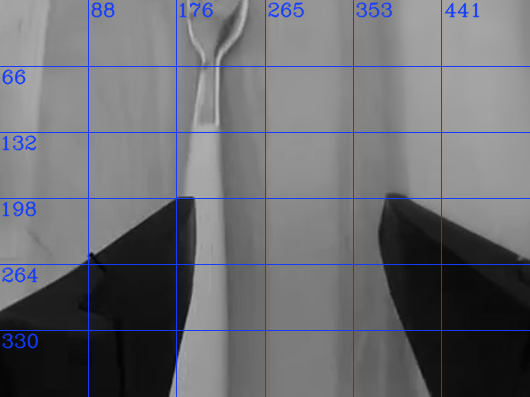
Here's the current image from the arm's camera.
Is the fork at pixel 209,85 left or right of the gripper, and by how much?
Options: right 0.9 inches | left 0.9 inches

left 0.9 inches

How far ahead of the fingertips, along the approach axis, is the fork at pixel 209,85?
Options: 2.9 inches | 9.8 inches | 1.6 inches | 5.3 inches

2.9 inches

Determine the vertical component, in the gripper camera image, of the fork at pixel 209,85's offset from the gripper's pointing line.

Up 0.4 inches

